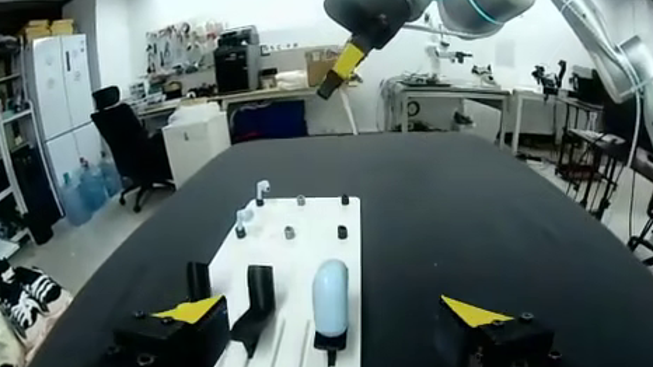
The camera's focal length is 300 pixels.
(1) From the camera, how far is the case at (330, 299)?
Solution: About 0.178 m from the camera.
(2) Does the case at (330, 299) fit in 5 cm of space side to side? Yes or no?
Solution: yes
